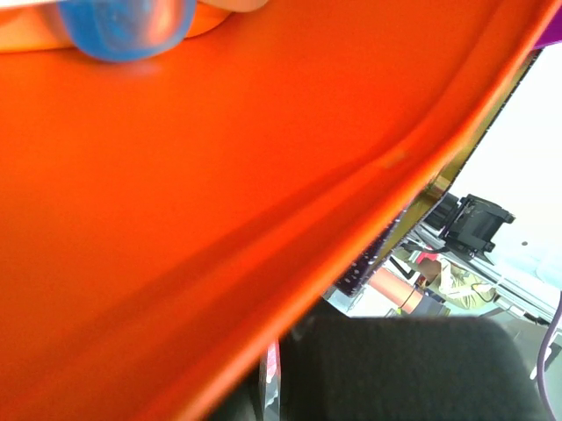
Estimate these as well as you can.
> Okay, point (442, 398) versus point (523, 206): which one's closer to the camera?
Looks like point (442, 398).
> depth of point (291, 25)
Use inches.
The depth is 2.6 inches.
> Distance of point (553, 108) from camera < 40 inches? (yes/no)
yes
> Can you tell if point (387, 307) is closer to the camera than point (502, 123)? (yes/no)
no
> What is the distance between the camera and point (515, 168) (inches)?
Point (515, 168) sits about 27.7 inches away.
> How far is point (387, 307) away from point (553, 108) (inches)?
Best guess: 22.8 inches.
